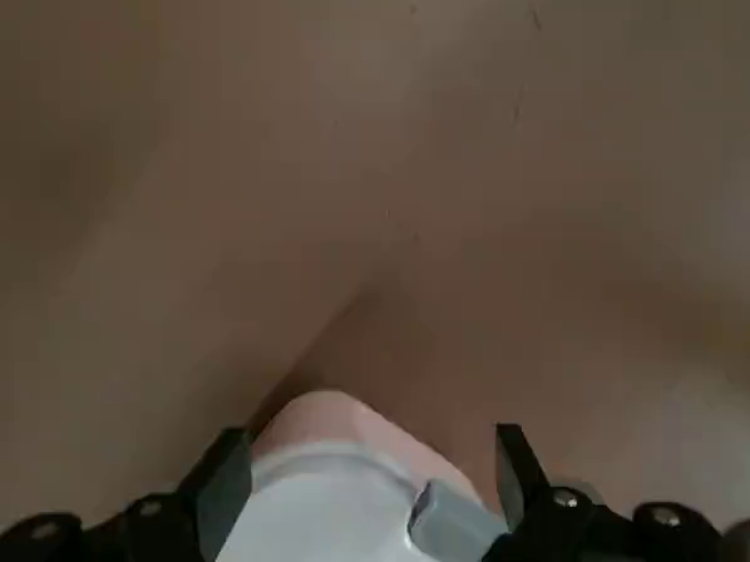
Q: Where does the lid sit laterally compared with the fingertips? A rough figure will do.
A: 3 cm to the left
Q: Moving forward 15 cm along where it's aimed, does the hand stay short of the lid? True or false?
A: False
